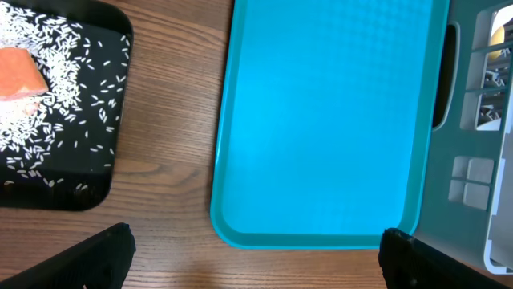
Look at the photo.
Report fingertip-to-black tray at pixel (75,164) range.
=> Close to 245 mm.
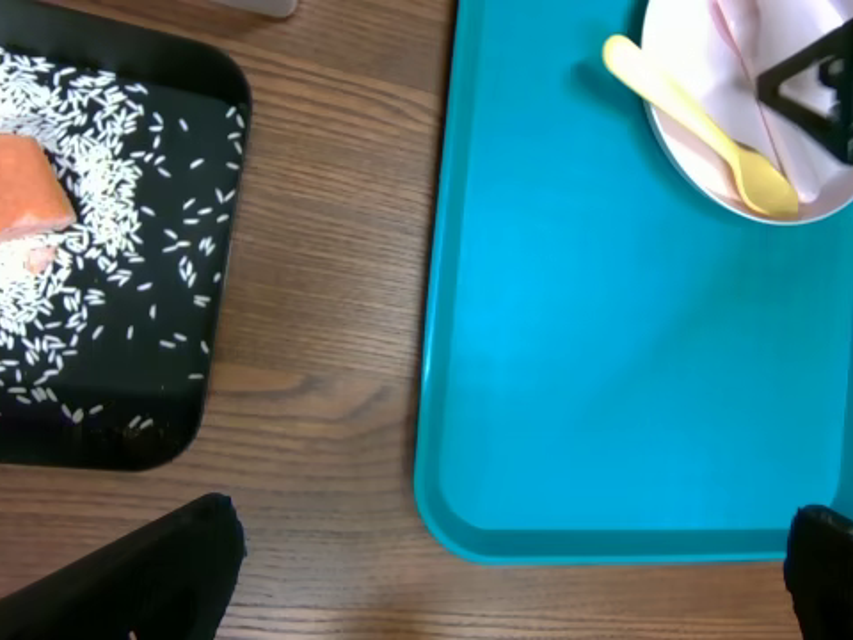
Report fingertip-to-black tray at pixel (132,376) range.
=> Close to 255 mm.
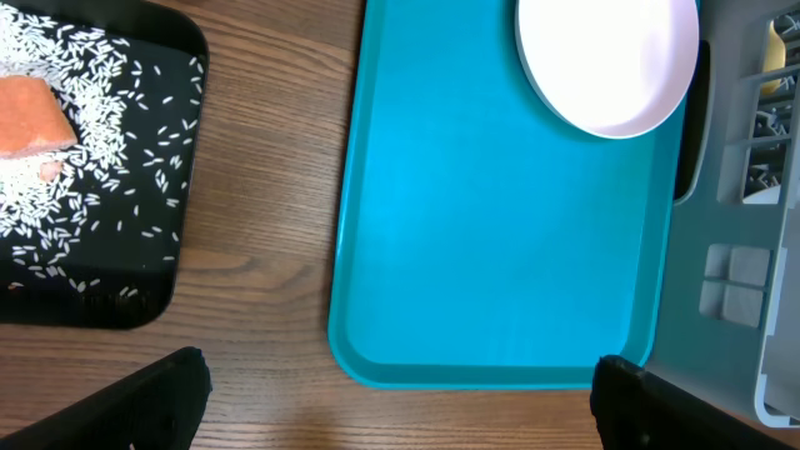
Report fingertip-to-black tray at pixel (118,256) range.
=> Close to 246 mm.
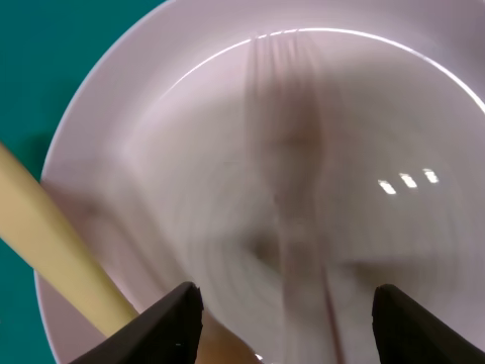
Report fingertip-to-thin white fork range.
=> Close to 62 mm.
